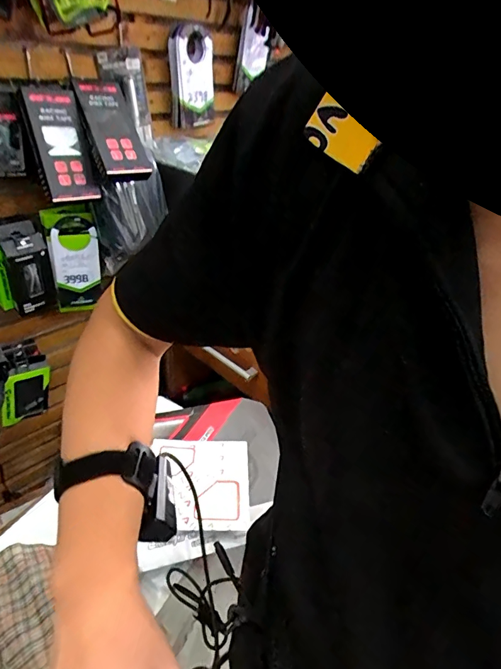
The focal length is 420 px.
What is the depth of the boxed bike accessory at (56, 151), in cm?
77.6
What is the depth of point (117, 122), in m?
0.800
